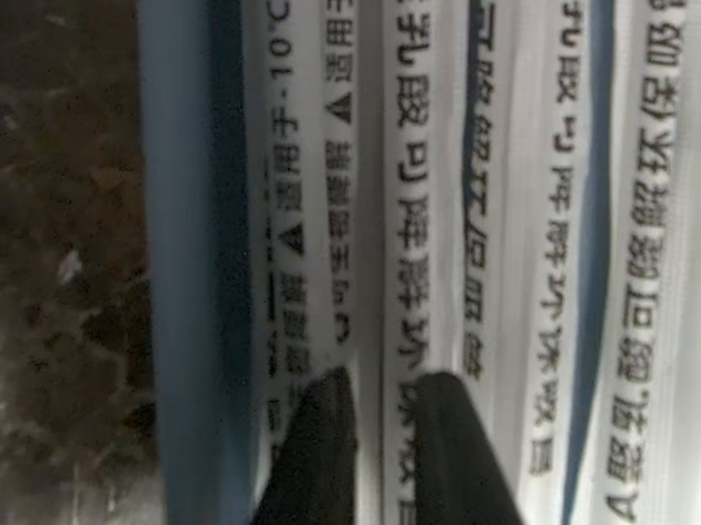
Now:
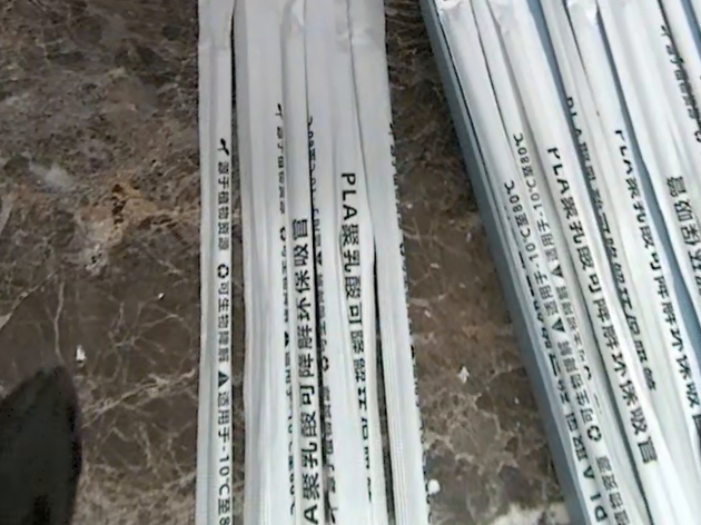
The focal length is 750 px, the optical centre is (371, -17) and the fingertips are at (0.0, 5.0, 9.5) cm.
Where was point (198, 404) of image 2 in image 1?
out of view
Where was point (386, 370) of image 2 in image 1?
out of view
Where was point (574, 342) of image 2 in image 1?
[326, 276]
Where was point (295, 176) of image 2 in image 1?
out of view
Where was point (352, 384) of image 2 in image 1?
out of view
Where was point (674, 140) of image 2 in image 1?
out of view
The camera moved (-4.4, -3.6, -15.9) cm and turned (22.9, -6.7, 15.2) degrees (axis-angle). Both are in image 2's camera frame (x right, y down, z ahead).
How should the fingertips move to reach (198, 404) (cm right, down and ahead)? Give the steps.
Same point in image 1: out of view, so can't triangulate
Depth ≈ 23.0 cm
Right of the camera ≈ -5.3 cm
Down from the camera ≈ 12.1 cm
Offset = (right, down, depth) − fingertips = (-5.3, 12.1, 23.0) − (0.0, 5.0, 9.5) = (-5.3, 7.1, 13.5) cm
Would closing now pinch that exact spot? no
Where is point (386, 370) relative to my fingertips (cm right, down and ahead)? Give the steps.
Same point in image 1: out of view, so can't triangulate
Depth ≈ 23.5 cm
Right of the camera ≈ 0.5 cm
Down from the camera ≈ 11.4 cm
Offset = (right, down, depth) − fingertips = (0.5, 11.4, 23.5) − (0.0, 5.0, 9.5) = (0.5, 6.4, 14.0) cm
Would closing now pinch that exact spot? no
